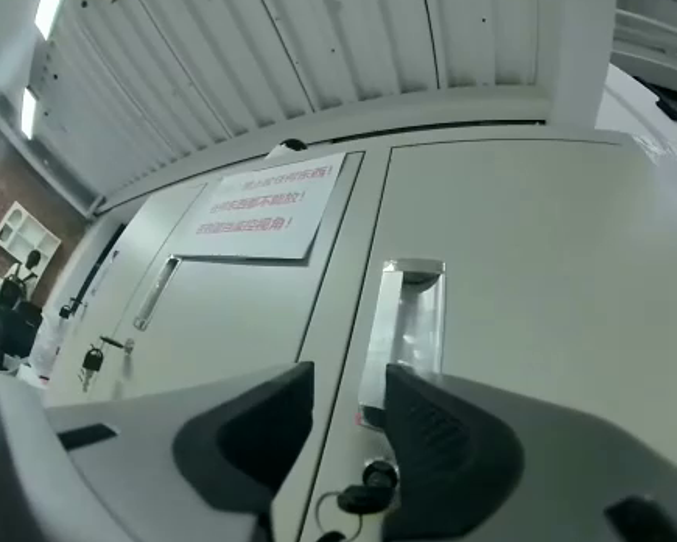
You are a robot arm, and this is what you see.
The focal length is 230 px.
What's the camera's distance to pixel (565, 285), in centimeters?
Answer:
roughly 10.8 centimeters
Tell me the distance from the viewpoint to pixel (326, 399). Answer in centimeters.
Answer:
roughly 13.1 centimeters
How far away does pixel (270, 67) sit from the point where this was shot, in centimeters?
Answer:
roughly 104.6 centimeters
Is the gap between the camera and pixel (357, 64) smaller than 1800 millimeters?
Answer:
yes
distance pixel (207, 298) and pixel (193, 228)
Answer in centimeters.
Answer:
roughly 14.1 centimeters
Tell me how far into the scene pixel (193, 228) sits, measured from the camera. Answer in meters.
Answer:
roughly 0.297 meters
